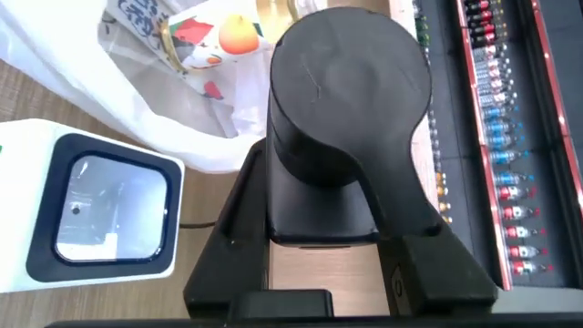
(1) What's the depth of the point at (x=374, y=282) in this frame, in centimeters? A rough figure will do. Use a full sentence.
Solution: The z-distance from the camera to the point at (x=374, y=282) is 35 cm.
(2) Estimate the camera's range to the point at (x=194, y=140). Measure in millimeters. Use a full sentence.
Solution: The range from the camera to the point at (x=194, y=140) is 315 mm.
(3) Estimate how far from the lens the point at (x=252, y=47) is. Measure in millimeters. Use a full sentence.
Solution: Relative to the camera, the point at (x=252, y=47) sits at a depth of 348 mm.
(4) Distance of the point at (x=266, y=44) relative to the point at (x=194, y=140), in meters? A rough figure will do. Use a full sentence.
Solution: The point at (x=194, y=140) and the point at (x=266, y=44) are 0.14 m apart.
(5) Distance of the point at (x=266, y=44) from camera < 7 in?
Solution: no
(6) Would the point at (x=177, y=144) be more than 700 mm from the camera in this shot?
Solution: no
